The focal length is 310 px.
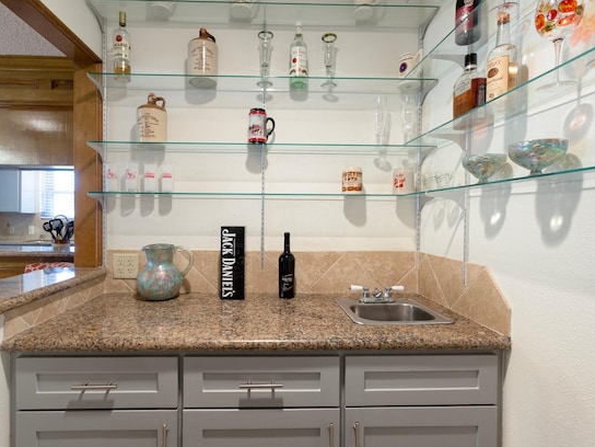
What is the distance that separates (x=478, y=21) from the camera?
1.21 metres

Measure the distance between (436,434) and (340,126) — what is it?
4.50 ft

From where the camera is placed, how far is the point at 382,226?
66.0 inches

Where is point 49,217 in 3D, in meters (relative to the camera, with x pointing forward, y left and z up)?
(3.88, 3.32, 0.08)

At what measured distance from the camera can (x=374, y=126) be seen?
1656mm

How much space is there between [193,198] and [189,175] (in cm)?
12

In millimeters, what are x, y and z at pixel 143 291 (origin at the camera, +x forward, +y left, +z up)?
(1355, 706, -312)

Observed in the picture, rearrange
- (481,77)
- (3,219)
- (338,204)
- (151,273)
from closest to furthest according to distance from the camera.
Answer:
1. (481,77)
2. (151,273)
3. (338,204)
4. (3,219)

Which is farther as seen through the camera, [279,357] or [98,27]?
[98,27]

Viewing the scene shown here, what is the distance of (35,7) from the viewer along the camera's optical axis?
107 centimetres

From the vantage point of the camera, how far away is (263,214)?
160 centimetres

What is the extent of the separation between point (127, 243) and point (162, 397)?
864mm

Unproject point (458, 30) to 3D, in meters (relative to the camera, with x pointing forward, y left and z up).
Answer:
(1.24, -0.62, 0.75)

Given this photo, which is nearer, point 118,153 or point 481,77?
point 481,77

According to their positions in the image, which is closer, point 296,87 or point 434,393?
point 434,393

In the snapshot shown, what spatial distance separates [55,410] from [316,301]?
104cm

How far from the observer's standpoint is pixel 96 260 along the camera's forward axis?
1480 mm

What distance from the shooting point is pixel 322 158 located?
1639mm

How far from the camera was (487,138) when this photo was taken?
118 cm

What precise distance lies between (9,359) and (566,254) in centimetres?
167

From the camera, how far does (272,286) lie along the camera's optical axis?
159cm

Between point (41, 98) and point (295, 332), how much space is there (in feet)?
9.30

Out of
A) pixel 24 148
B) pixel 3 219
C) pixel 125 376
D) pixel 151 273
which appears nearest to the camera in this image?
pixel 125 376
